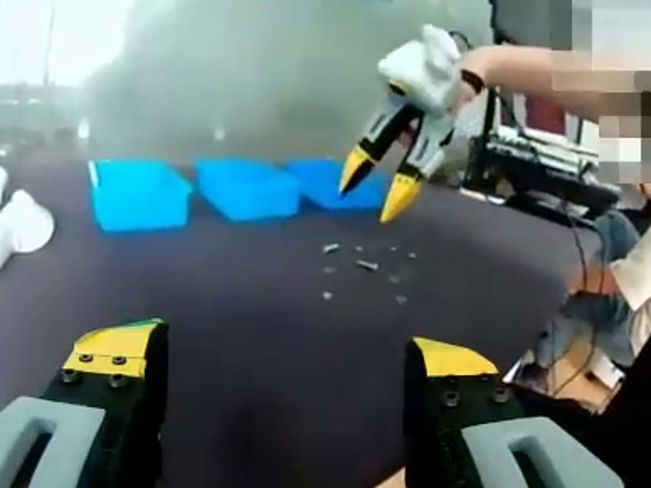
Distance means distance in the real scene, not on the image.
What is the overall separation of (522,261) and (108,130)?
76.6 centimetres

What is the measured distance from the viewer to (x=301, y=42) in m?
0.771

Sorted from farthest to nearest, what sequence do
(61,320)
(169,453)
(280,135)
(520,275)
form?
1. (280,135)
2. (520,275)
3. (61,320)
4. (169,453)

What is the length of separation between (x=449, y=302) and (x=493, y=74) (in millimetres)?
257

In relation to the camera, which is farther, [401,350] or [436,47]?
[436,47]

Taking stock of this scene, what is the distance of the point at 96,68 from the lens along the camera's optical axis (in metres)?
0.519

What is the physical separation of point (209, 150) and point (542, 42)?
1.065 metres

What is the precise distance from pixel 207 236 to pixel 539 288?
403 mm

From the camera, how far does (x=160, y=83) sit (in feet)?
2.015

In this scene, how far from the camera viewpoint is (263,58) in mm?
728

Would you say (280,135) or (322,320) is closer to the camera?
(322,320)

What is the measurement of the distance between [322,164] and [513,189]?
53.9 cm

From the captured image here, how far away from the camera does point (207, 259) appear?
34.7 cm

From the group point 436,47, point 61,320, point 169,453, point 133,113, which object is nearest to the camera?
point 169,453

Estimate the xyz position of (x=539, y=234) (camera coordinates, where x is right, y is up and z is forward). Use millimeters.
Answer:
(399, -1, 581)

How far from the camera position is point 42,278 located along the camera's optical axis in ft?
0.788

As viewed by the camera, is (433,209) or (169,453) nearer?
(169,453)

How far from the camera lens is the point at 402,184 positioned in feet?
1.191

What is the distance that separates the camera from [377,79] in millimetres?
967

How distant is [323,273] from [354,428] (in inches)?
7.56

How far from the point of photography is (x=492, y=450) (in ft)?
0.196

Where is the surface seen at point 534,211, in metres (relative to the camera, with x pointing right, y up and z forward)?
(0.479, 0.053, 0.715)

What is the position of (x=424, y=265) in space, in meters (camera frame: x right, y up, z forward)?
(0.117, -0.027, 0.413)
